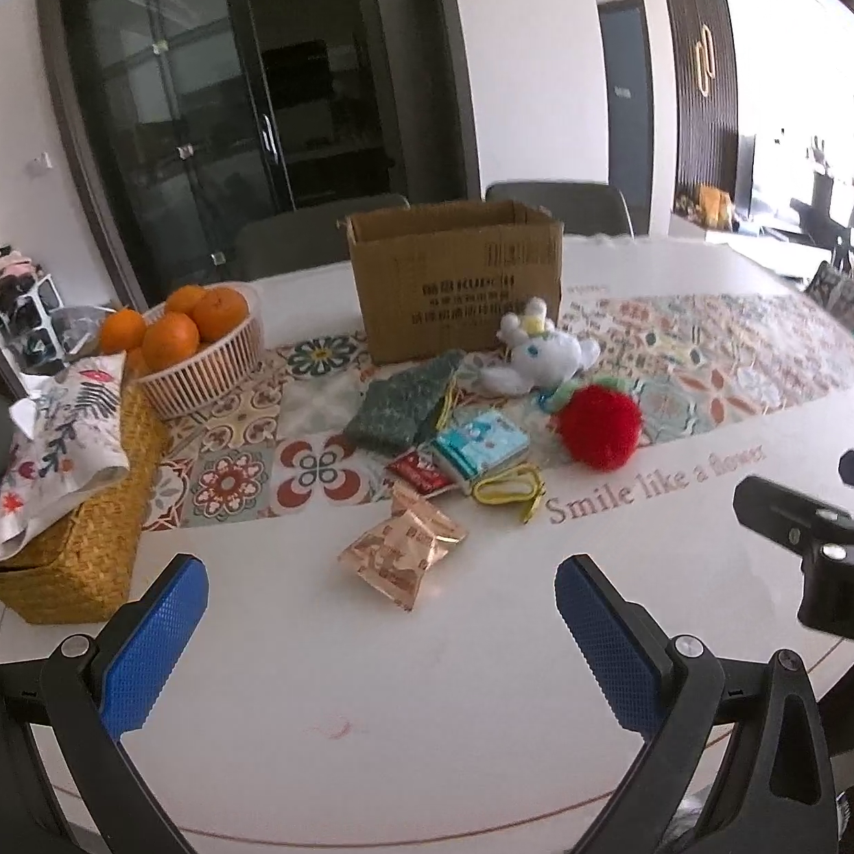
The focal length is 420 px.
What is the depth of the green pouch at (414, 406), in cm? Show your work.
Physical size ≈ 11.6 cm
Endpoints: (344, 436), (455, 390)
Size in pixels = √((455 - 344)² + (436 - 390)²) = 120 px
Depth = focal length · physical size / size in pixels = 420 · 11.6 / 120 = 40.6 cm
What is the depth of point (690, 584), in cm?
24.5
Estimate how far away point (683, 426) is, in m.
0.355
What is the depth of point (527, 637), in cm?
25.0
